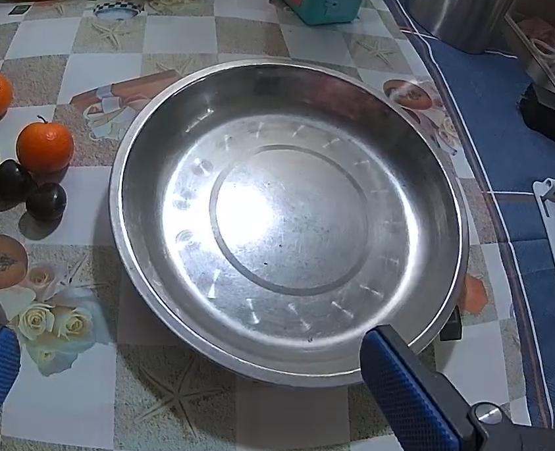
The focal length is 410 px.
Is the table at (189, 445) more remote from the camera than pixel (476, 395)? no
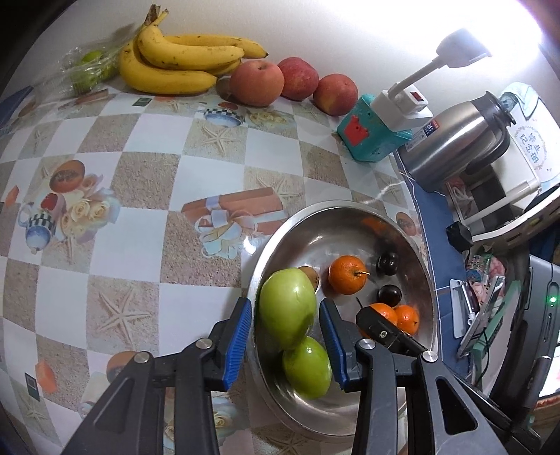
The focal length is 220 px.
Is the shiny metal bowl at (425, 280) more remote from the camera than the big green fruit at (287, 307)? yes
